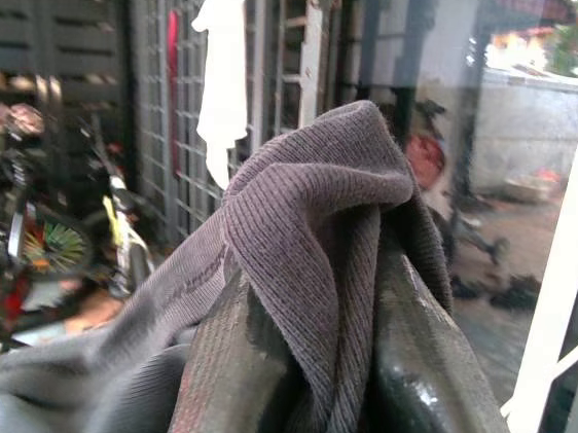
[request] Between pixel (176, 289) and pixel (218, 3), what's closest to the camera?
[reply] pixel (176, 289)
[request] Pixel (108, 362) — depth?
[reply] 11.4 cm
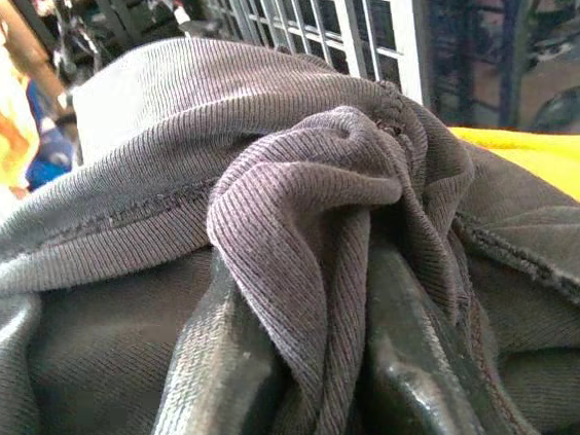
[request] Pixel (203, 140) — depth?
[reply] 8.3 cm
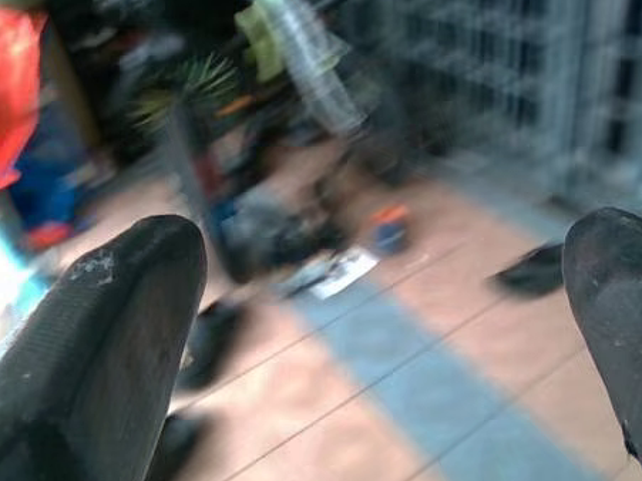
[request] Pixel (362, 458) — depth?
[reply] 93.5 cm
